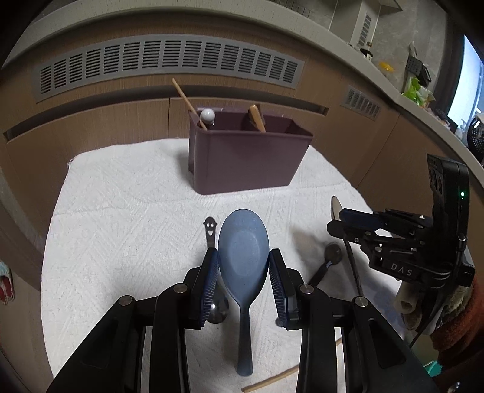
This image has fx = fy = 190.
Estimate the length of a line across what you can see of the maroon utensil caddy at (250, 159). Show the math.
Actual span ≈ 12.1 cm
Opposite edges: (248, 115), (252, 189)
Span in the image = √((252 - 248)² + (189 - 115)²) = 74 px
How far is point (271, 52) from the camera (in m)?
0.29
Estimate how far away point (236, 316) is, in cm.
16.6
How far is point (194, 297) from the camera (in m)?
0.07
